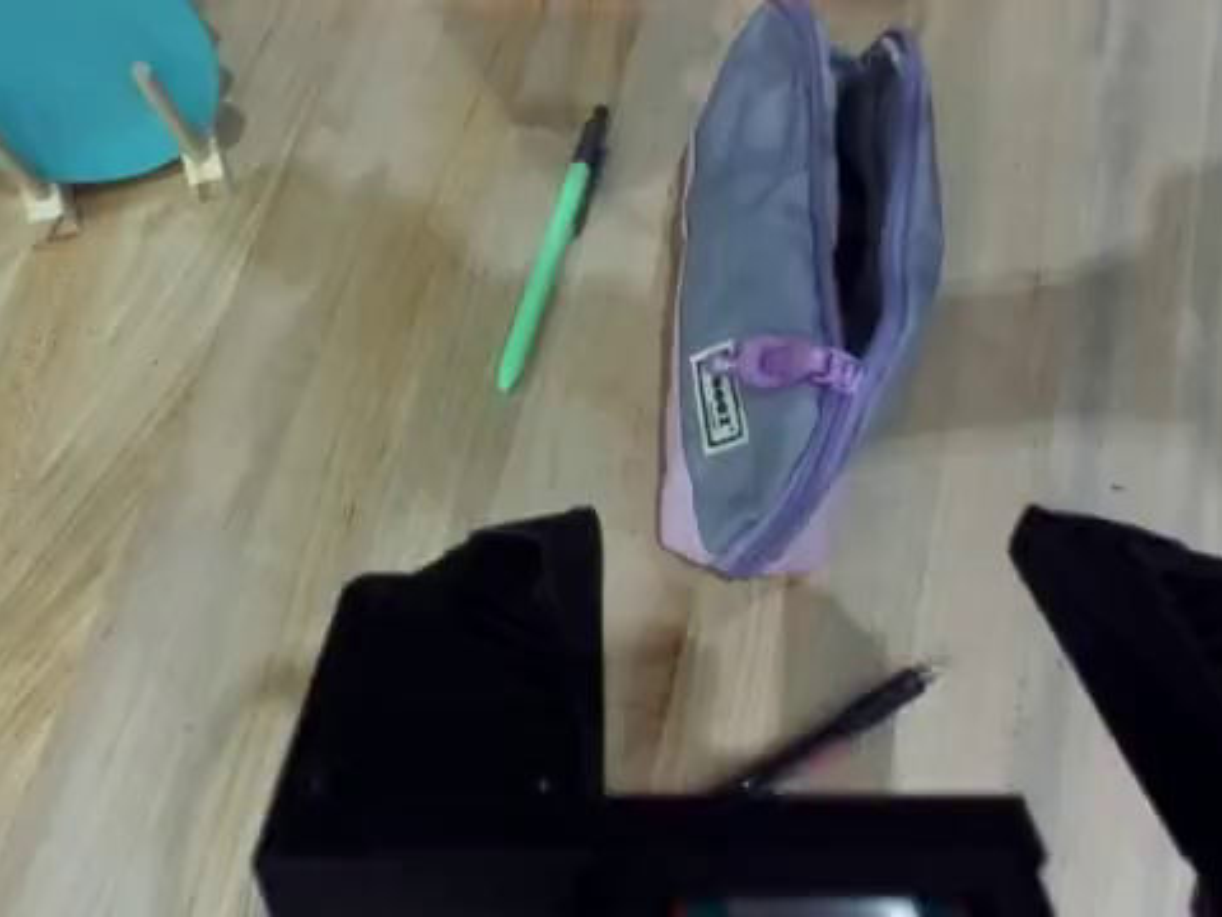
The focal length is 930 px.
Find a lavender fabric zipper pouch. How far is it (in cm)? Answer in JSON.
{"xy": [813, 177], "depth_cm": 34.0}
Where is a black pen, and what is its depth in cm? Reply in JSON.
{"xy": [902, 689], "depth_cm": 36.9}
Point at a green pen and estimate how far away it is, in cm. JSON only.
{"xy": [591, 143], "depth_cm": 42.5}
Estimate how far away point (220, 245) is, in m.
0.410
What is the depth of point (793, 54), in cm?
35.6
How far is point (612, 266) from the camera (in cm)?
41.7
